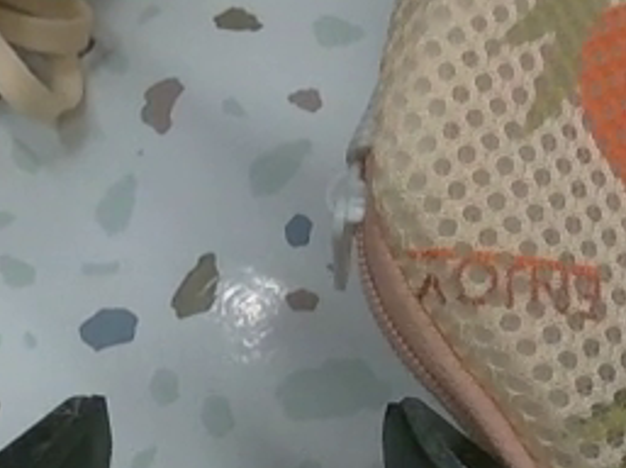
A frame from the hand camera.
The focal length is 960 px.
Assess if point column 62, row 288 is at a larger distance from the camera than point column 522, row 283.
Yes.
please estimate depth for point column 537, row 374
Roughly is fine.
5 in.
Depth check: which is nearer the camera, point column 317, row 42 or point column 298, row 430?
Point column 298, row 430.
point column 161, row 159 further than 6 in from cam
Yes.
Work out how far point column 330, row 254 is from the camera's viewpoint. Roughly is fine.
10 in.
Distance between point column 537, row 374 and point column 161, row 159 please
Roughly is fine.
7 in.
